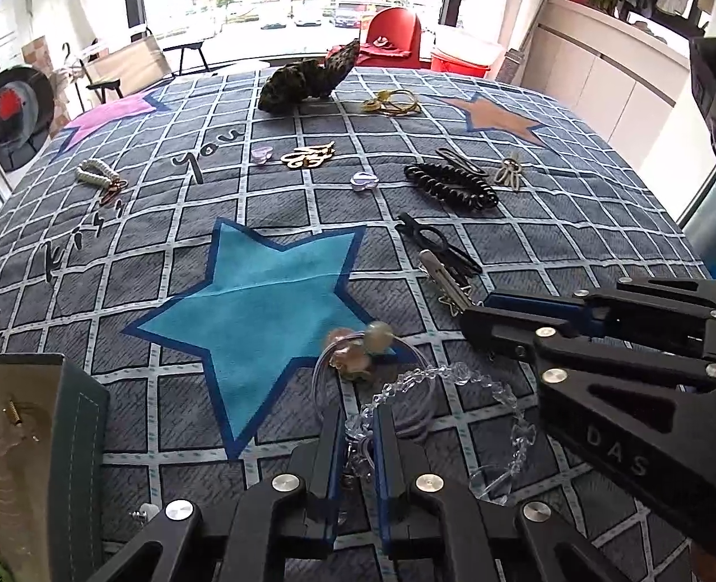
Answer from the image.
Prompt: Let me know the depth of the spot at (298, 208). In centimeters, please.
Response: 20.5 centimeters.

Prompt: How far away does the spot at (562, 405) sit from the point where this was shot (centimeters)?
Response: 7.7 centimeters.

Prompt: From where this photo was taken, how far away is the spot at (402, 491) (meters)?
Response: 0.070 meters.

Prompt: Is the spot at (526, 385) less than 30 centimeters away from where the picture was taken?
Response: Yep.

